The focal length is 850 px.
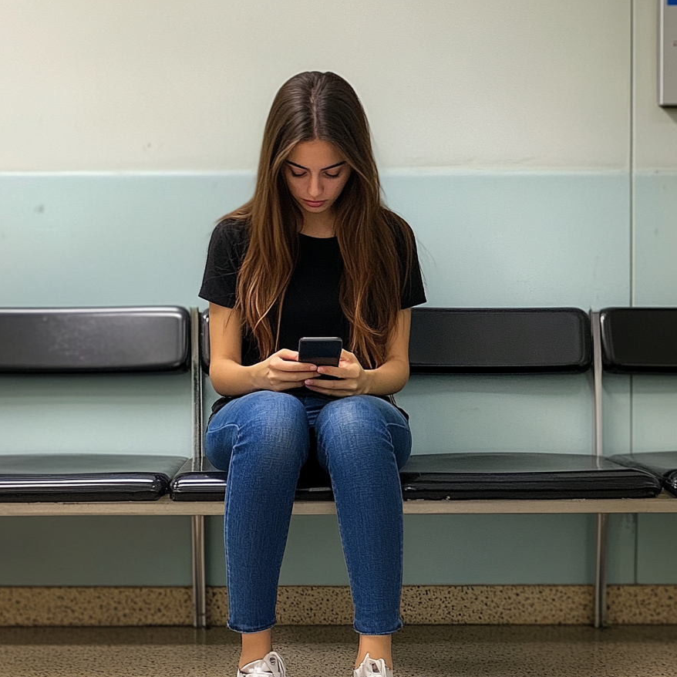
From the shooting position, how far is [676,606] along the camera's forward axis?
243 centimetres

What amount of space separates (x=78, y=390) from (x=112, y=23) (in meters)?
1.04

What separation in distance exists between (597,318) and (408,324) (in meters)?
0.65

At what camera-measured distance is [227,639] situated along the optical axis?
88.7 inches

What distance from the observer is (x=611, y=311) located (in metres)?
2.33

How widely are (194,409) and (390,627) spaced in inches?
38.1

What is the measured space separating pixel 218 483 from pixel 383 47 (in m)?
1.35

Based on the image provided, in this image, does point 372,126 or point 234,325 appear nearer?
point 234,325

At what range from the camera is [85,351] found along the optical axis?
226 centimetres

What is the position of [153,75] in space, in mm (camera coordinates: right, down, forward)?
(-526, -747, 2396)

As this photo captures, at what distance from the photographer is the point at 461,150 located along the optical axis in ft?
7.93

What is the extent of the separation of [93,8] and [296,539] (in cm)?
161

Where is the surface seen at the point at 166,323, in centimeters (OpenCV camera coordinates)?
(-46, -4, 227)

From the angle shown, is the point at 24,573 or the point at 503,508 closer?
the point at 503,508

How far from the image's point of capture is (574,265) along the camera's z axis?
2431mm

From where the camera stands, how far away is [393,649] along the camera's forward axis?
7.07 ft

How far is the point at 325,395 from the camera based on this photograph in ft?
5.98

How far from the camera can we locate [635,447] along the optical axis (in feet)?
7.93

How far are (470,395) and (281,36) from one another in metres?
1.15

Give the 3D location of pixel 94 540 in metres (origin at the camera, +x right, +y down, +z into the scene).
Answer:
(-0.70, 0.58, 2.42)

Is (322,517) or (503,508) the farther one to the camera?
(322,517)
